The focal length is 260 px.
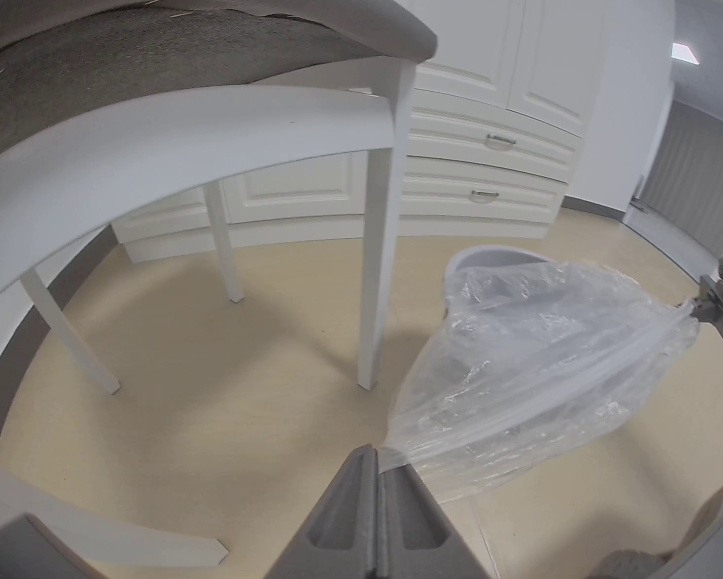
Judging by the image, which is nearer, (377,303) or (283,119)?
(283,119)

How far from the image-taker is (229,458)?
292 mm

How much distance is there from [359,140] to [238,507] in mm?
415

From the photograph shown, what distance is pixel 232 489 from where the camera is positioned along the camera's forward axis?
25.8cm

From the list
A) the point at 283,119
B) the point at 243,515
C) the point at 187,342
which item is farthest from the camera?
the point at 187,342

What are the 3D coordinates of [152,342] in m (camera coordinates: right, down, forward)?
(-0.454, 0.101, 0.454)

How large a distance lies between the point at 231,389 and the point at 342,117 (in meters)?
0.417

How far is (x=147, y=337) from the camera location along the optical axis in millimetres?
462

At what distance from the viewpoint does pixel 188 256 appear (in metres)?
0.727

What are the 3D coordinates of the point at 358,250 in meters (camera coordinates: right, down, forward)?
(-0.009, -0.117, 0.769)

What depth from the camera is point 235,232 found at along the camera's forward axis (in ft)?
2.409

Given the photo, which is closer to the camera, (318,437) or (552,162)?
(318,437)

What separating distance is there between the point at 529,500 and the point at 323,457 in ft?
1.002

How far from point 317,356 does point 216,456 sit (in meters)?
0.233

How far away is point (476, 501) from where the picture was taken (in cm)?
25.1

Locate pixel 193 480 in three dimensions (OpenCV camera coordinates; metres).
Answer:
(-0.241, 0.258, 0.259)

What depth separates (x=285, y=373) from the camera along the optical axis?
41.4 centimetres

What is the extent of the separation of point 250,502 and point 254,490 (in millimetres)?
17

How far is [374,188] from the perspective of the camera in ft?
0.707

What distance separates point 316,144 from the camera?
12.9cm

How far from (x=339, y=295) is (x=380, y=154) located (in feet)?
1.365

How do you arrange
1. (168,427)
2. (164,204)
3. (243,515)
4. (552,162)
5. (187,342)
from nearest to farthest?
(243,515)
(168,427)
(187,342)
(164,204)
(552,162)

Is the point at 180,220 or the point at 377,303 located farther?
the point at 180,220
